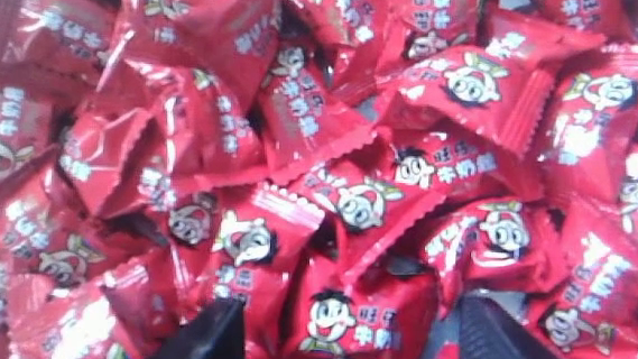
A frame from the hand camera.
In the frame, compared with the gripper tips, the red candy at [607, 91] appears higher.
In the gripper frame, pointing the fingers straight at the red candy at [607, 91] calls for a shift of 5.9 cm to the right and 4.8 cm up.
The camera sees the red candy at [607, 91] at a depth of 12.9 cm.
